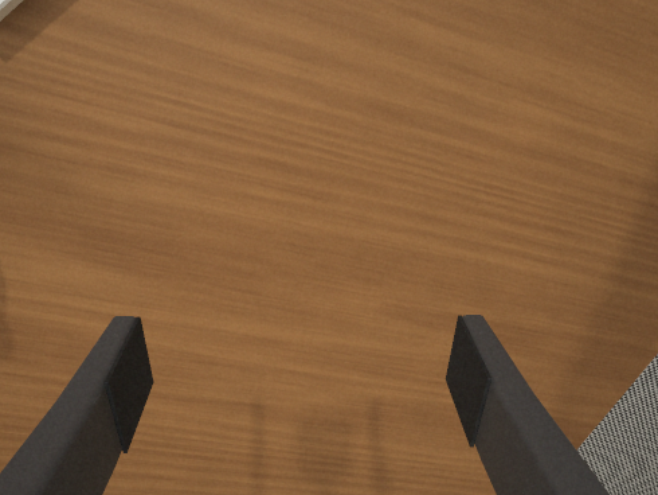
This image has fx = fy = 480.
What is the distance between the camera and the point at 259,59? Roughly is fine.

~27 cm

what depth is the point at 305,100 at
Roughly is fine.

~28 cm

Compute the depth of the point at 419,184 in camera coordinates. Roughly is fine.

~31 cm

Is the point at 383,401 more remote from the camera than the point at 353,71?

yes

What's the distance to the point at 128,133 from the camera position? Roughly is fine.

~28 cm

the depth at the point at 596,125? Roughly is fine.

~30 cm

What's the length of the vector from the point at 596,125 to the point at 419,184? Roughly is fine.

~11 cm

